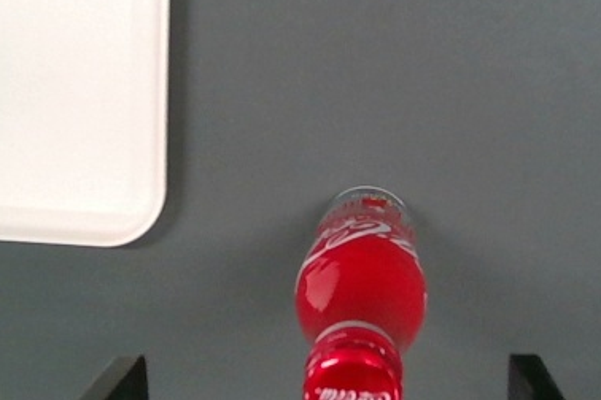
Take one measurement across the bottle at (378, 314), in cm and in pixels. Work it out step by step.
True span ≈ 4.6 cm
Opposite edges: (298, 314), (423, 314)
Span in pixels = 423 − 298 = 125 px
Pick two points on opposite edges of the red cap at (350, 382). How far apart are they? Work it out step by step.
True span ≈ 2.8 cm
Opposite edges: (304, 382), (401, 382)
Span in pixels = 401 − 304 = 97 px
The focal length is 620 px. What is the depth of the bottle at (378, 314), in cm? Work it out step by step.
Depth = focal length × true span / span in pixels = 620 × 4.6 / 125 = 22.8 cm
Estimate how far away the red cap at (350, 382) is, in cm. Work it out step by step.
Depth = focal length × true span / span in pixels = 620 × 2.8 / 97 = 17.9 cm
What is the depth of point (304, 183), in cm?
34.5
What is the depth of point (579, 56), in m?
0.336
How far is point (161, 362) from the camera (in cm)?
35.8
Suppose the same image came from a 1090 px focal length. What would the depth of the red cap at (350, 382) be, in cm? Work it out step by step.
Depth = focal length × true span / span in pixels = 1090 × 2.8 / 97 = 31.5 cm
